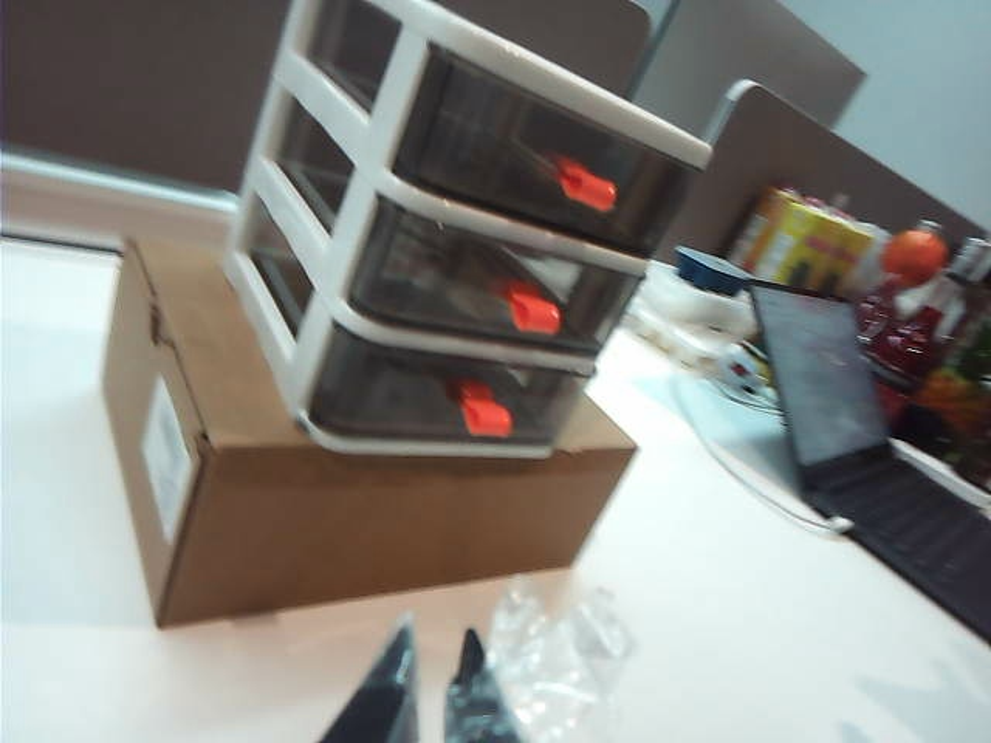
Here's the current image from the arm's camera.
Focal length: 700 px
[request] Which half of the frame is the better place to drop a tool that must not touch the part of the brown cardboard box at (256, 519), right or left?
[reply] right
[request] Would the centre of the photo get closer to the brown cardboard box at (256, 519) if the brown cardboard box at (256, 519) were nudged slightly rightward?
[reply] yes
